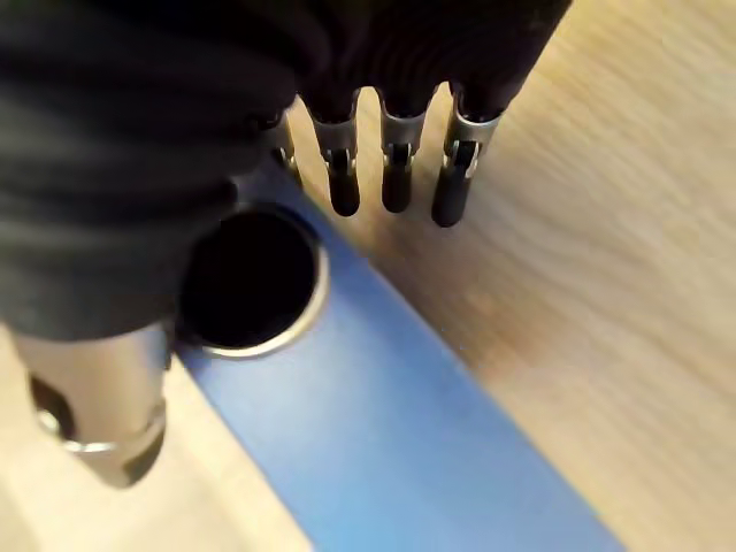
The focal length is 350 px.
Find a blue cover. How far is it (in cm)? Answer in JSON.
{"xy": [386, 453], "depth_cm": 10.3}
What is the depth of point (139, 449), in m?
0.086
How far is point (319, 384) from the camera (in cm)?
10.8
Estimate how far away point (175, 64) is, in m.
0.043
